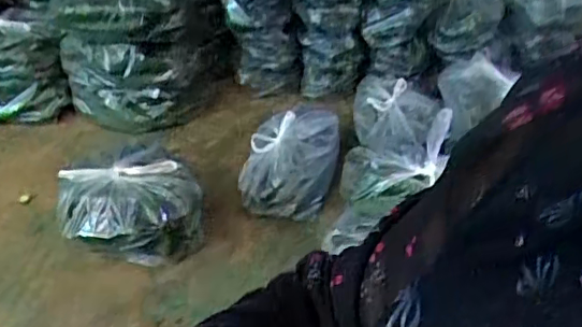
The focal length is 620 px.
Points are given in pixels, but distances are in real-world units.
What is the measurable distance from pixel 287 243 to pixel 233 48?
689mm

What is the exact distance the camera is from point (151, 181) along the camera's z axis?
130.8 cm

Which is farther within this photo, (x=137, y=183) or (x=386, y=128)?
(x=386, y=128)

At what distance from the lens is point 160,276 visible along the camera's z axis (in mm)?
1290

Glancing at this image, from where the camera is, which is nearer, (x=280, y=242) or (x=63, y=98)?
(x=280, y=242)

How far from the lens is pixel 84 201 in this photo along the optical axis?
1262mm

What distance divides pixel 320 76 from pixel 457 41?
1.307 feet

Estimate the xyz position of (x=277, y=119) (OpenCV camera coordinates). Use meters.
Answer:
(-0.033, -0.108, 1.542)

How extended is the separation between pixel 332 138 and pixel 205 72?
1.921 feet

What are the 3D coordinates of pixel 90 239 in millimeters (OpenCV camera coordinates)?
(-403, 152, 1251)

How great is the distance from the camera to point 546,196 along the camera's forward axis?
23.7cm

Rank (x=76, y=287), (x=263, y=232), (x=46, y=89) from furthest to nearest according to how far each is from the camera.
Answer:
(x=46, y=89)
(x=263, y=232)
(x=76, y=287)

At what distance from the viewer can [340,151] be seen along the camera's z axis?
4.908ft

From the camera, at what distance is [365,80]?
1668 mm

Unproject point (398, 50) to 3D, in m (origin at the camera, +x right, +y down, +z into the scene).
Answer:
(0.302, -0.317, 1.736)

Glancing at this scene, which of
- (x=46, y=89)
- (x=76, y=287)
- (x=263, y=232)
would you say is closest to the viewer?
(x=76, y=287)

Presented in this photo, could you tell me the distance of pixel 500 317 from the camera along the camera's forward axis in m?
0.242

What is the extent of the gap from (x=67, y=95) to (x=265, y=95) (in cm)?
57.9

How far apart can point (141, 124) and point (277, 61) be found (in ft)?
1.486

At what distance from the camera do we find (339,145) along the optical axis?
149.9 centimetres

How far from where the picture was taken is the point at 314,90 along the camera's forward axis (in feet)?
6.042

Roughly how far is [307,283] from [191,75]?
1498mm
